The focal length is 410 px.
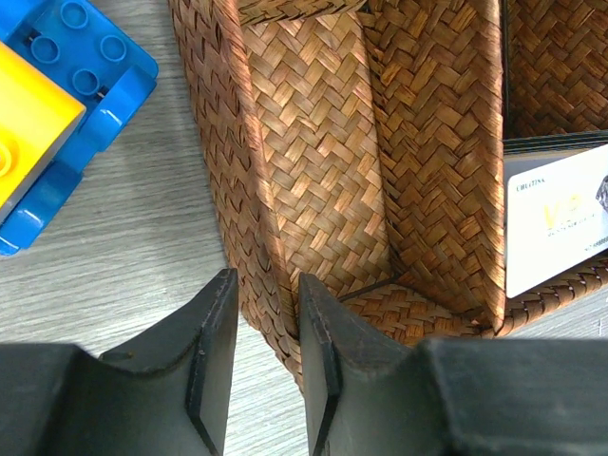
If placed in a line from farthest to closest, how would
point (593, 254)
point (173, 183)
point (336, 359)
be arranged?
point (593, 254), point (173, 183), point (336, 359)

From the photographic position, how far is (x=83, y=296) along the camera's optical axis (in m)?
0.179

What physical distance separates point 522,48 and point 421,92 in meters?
0.095

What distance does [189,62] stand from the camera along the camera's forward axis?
16.6cm

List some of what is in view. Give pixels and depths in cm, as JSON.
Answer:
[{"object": "cards", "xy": [558, 222], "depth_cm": 19.2}]

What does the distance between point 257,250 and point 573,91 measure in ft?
0.615

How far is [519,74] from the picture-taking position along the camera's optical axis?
0.244m

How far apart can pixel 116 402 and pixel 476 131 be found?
16.1 centimetres

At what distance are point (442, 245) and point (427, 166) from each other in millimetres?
38

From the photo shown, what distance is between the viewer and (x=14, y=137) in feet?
0.313

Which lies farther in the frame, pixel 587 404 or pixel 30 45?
pixel 30 45

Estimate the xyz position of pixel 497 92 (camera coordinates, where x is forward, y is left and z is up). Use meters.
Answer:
(0.154, -0.070, 0.049)

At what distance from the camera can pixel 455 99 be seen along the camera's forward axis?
17.0cm

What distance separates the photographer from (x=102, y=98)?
15.0 cm

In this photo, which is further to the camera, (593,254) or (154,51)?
(593,254)

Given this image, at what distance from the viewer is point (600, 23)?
0.201 meters

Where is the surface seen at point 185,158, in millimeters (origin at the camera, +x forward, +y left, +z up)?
(188, 55, 33)

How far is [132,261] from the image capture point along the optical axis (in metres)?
0.186
